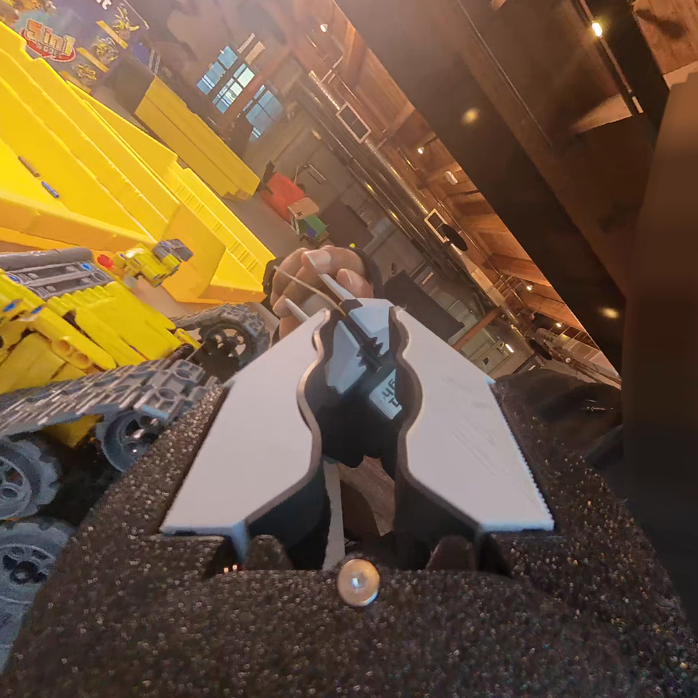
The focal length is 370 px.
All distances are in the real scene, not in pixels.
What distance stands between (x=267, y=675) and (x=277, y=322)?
0.726 m

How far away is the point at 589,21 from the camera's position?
2329mm

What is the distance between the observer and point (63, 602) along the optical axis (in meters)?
0.055

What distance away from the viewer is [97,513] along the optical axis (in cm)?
6.8

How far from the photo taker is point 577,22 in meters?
2.750

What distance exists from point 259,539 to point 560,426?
0.437m

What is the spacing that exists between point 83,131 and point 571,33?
3.951 metres

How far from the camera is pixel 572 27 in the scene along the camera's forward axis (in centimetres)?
281.6

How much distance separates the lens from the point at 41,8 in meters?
0.493

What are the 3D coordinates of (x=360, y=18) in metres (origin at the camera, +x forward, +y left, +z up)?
(3.310, -0.131, 2.951)

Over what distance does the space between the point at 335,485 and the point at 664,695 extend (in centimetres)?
41.5

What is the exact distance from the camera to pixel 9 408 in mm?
130

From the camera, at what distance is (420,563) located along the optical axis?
313 mm

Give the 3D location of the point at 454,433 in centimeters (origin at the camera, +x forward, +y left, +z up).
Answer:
(8.0, -2.4, -1.9)

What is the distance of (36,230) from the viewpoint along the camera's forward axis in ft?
1.057

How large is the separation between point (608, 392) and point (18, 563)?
1.723 ft

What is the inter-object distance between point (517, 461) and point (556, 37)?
14.100 ft

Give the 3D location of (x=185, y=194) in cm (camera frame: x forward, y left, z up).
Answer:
(66.7, 28.2, 27.0)
